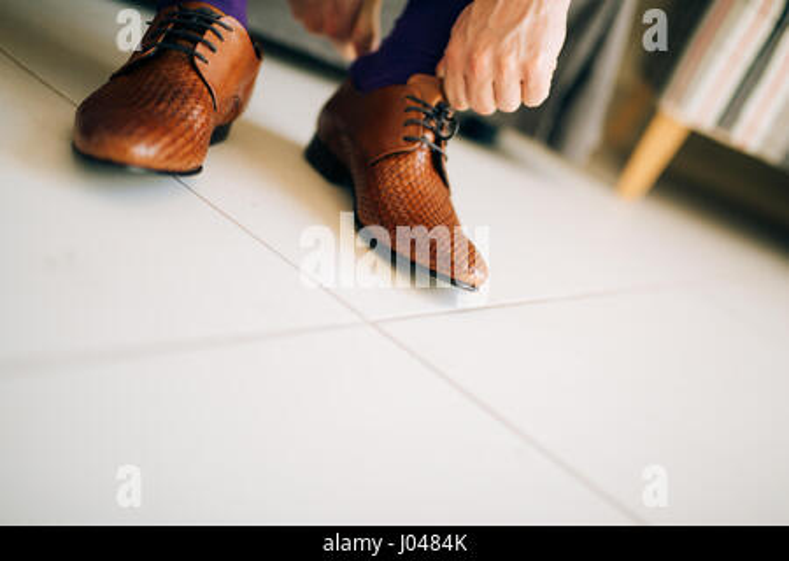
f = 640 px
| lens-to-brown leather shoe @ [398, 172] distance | 572mm. |
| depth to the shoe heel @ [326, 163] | 667mm. |
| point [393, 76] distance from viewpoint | 623mm. |
